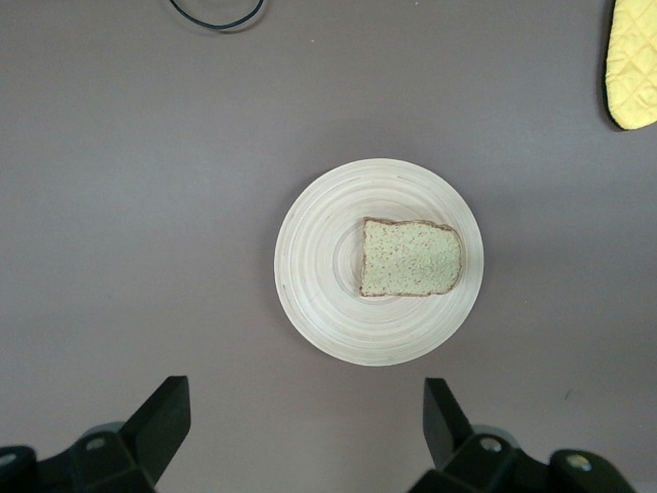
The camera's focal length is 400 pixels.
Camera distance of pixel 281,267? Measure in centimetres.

57.5

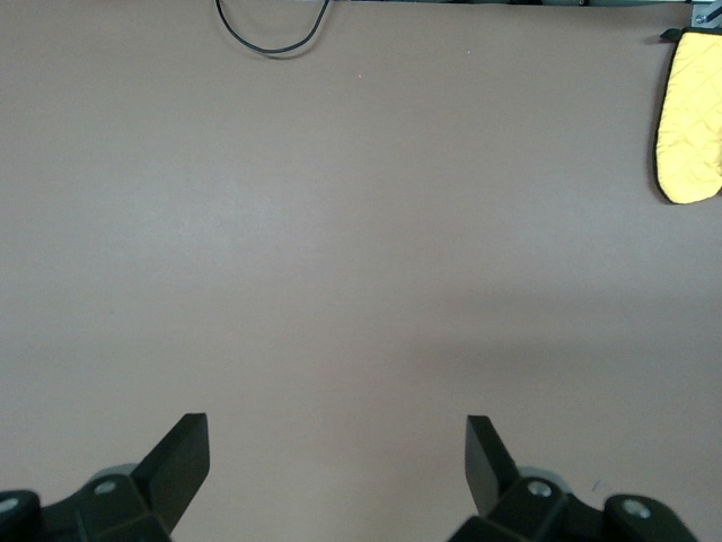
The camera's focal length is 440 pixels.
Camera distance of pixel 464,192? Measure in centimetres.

61.6

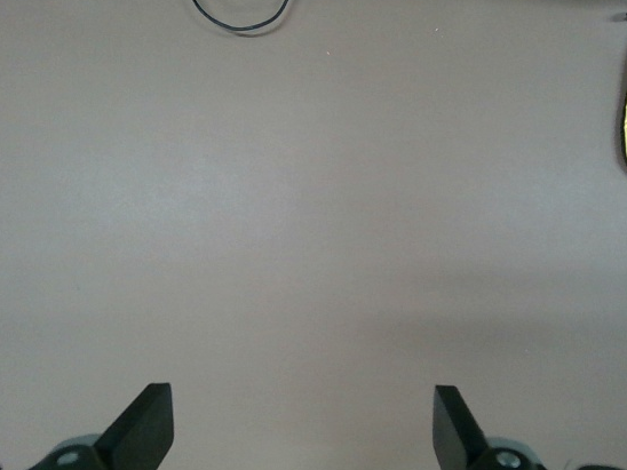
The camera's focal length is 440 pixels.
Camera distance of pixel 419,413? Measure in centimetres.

62.5

